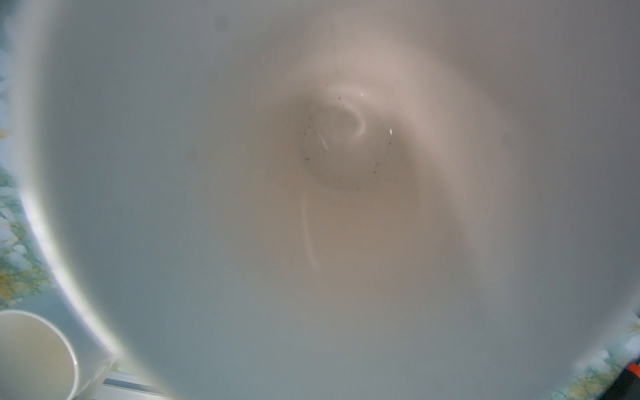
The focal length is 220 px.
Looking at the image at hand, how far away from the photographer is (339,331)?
8.9 centimetres

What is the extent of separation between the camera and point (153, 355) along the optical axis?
0.147 ft

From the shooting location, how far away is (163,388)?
43 mm

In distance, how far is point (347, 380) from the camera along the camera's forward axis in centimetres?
7.1

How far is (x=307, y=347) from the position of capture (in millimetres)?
61

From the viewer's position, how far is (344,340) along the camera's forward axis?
0.080 meters

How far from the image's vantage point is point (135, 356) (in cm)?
4.3

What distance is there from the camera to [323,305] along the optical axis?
0.226 feet
